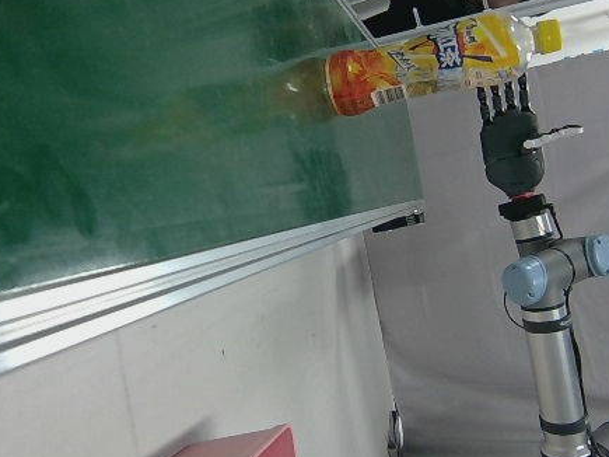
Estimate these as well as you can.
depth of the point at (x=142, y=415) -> 58.6cm
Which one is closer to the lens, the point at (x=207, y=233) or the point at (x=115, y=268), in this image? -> the point at (x=115, y=268)
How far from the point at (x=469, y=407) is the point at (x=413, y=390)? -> 14.2cm
